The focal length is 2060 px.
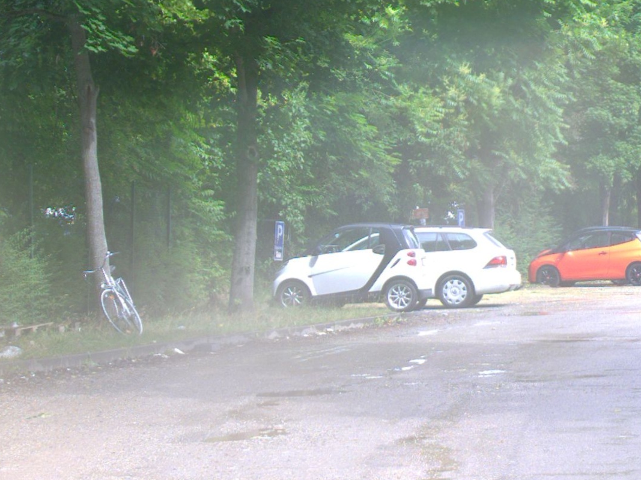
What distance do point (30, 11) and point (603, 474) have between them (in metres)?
16.5

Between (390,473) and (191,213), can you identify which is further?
(191,213)

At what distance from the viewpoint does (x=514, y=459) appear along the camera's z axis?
42.6 ft

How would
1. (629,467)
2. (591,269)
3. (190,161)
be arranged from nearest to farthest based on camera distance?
(629,467) < (190,161) < (591,269)

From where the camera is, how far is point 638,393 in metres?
16.9

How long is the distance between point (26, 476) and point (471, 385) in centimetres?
648

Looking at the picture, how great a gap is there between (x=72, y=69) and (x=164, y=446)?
44.4ft

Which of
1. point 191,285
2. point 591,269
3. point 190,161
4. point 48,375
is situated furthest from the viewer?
point 591,269

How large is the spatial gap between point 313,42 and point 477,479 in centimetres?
1409

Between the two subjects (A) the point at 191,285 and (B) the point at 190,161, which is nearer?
(A) the point at 191,285

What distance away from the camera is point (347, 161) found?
42.9 meters

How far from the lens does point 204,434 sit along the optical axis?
14.5 meters

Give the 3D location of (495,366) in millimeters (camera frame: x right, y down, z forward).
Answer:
(1709, 1235, 20096)

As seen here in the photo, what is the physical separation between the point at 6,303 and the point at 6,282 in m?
0.36

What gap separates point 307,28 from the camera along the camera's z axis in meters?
26.4

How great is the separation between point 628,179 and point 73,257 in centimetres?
3644

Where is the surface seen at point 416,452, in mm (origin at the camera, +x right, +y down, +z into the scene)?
(625, 1373, 13398)

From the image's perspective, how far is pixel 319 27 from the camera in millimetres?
25676

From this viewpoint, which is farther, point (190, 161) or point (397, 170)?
point (397, 170)

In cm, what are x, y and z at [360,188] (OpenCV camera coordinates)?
(84, -109, 4331)

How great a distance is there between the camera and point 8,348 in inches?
785

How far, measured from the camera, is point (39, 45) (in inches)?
1044

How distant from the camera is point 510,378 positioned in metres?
18.5
